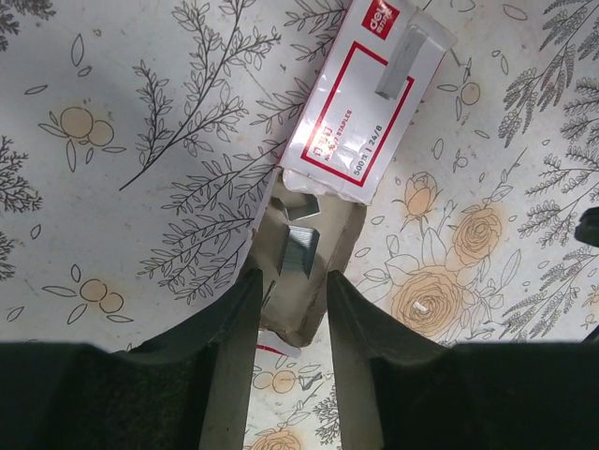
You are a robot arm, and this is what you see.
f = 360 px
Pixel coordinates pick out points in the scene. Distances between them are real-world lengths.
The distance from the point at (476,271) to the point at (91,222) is 171 mm.
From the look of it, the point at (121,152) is 125 mm from the camera.
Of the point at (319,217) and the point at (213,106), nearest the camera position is the point at (213,106).
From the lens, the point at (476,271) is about 179 mm away.
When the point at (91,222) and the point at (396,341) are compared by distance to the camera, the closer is the point at (396,341).
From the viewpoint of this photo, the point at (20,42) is 109 mm away.
